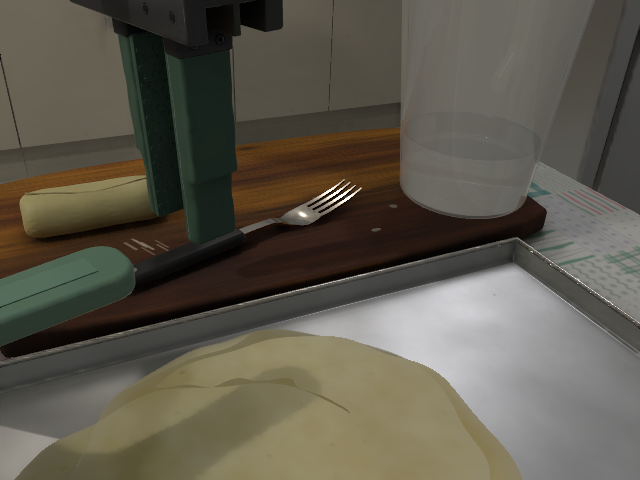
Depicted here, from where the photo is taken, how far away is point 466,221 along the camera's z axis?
0.400 metres

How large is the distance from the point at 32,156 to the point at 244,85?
78.6cm

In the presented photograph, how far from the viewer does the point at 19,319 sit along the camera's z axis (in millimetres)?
192

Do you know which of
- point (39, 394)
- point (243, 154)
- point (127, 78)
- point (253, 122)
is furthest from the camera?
point (253, 122)

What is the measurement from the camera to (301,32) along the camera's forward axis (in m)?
2.257

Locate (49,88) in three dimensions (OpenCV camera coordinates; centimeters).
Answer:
(-87.8, -49.2, 197.8)

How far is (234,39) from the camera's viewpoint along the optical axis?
7.093 ft

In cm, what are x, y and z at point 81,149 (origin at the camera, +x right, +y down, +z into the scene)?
(-85.3, -32.4, 218.0)

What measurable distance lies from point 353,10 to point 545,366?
7.241 feet

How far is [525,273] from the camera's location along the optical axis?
0.376m

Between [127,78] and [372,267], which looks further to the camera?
[372,267]

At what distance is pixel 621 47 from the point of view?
104.2 cm

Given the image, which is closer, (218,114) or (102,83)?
(218,114)

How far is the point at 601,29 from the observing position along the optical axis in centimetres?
105.4

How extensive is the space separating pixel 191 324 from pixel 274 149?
223mm

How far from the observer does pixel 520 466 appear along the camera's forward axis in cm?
25.0

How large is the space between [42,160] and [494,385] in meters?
2.159

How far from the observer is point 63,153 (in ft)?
7.085

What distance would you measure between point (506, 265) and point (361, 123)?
91.29 inches

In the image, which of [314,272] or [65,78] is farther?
[65,78]

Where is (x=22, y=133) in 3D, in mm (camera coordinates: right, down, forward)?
(-980, -351, 2008)

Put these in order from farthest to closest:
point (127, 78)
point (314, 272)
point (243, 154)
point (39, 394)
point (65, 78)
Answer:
point (65, 78), point (243, 154), point (314, 272), point (127, 78), point (39, 394)

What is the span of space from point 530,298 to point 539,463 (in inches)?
4.76
